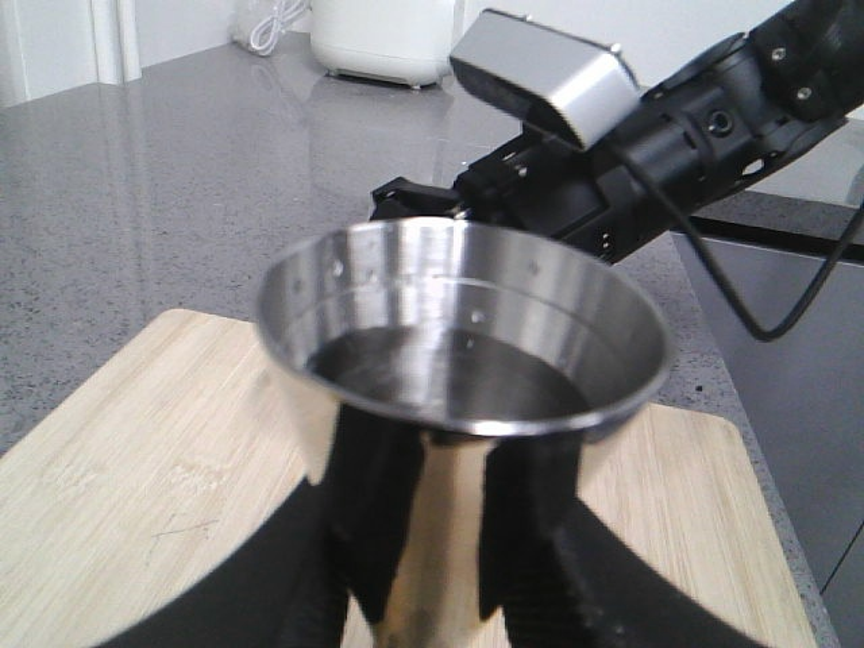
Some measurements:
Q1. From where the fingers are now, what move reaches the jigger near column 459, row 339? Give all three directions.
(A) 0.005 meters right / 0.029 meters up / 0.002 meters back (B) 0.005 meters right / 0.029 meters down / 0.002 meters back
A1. (A) 0.005 meters right / 0.029 meters up / 0.002 meters back

